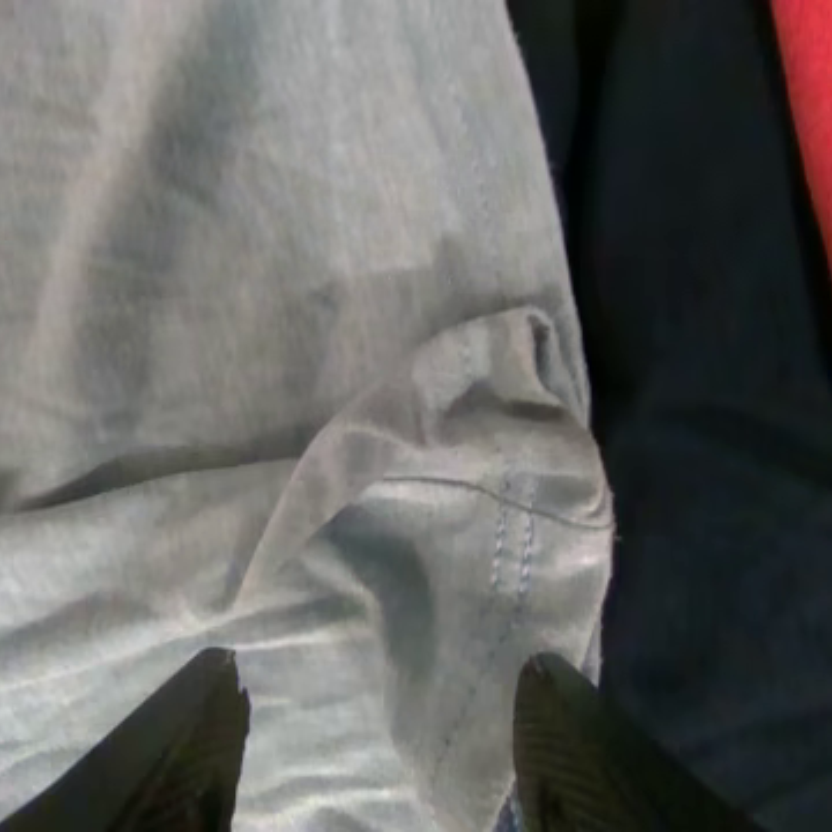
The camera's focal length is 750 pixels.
To land the fingertips on the fabric at pixel 119,396, translate the gripper 6 centimeters left, 1 centimeter up and 8 centimeters forward.
